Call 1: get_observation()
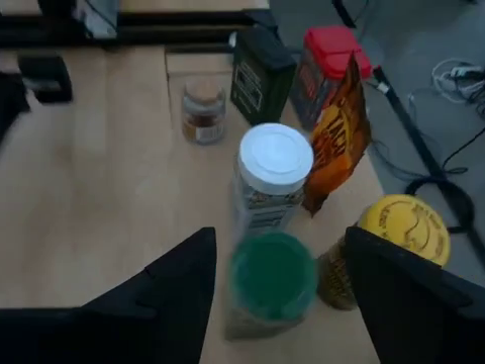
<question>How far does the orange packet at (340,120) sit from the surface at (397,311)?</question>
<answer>Looks like 7.7 inches.</answer>
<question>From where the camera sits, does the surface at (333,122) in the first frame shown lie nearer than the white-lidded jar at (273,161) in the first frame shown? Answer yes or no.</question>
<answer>No</answer>
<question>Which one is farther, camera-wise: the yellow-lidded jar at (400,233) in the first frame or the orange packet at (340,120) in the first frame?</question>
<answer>The orange packet, by depth.</answer>
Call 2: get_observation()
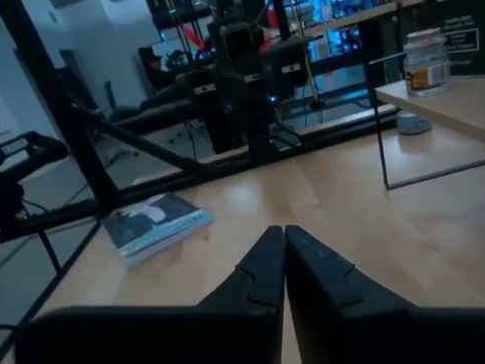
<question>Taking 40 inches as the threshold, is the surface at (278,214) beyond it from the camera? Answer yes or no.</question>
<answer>No</answer>
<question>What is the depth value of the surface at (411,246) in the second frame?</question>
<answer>I'd estimate 13.8 inches.</answer>
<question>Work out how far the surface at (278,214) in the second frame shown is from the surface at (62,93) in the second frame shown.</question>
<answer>~18.9 inches</answer>
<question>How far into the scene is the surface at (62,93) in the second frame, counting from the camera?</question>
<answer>It's roughly 25.2 inches from the lens.</answer>
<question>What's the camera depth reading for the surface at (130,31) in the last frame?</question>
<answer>I'd say 157.2 inches.</answer>
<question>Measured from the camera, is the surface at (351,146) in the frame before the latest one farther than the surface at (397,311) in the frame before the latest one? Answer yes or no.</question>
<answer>Yes</answer>
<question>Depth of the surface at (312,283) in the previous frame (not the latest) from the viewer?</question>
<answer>6.3 inches.</answer>
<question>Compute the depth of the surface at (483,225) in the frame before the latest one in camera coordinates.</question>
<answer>Looks like 54.6 inches.</answer>
